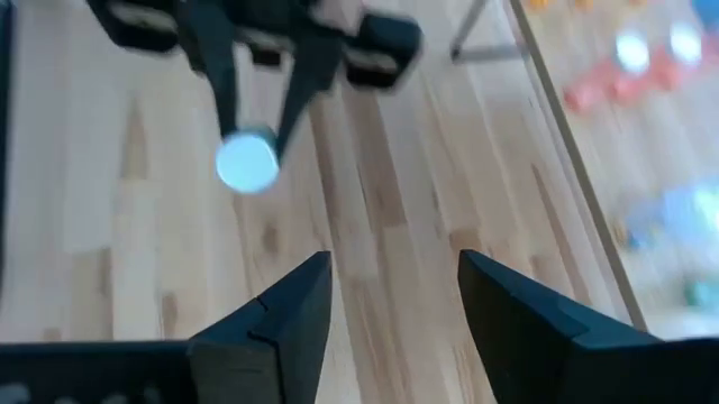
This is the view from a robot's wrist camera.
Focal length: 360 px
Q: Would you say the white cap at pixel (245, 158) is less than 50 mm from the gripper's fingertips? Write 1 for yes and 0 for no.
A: 0
